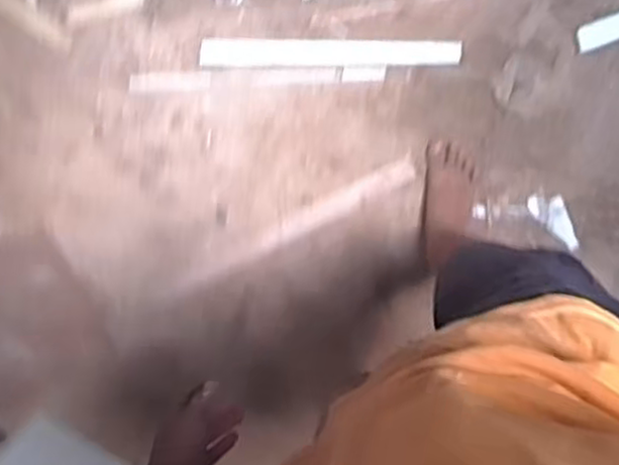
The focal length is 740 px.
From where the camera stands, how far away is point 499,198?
1.428 metres

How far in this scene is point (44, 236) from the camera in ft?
4.955

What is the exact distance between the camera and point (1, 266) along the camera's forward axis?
4.944 feet

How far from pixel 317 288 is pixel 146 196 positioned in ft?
1.279

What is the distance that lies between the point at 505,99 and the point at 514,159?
0.382 ft

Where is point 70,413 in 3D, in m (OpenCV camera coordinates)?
(-0.483, 0.365, 1.492)

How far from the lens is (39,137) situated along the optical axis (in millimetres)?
1494

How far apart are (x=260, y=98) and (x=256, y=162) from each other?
0.419 ft

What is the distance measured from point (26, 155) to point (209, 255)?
1.406ft

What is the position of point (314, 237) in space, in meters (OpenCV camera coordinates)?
(0.010, 0.010, 1.450)

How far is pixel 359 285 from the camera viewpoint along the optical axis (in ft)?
4.742

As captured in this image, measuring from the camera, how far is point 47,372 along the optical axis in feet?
4.941

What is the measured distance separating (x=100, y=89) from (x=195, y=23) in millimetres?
230

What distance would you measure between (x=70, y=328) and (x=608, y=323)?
46.58 inches

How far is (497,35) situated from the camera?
140.7cm

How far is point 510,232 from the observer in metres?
1.437

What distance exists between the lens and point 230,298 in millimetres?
1478

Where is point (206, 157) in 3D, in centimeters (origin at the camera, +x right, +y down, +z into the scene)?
(-20.5, -14.9, 147.3)
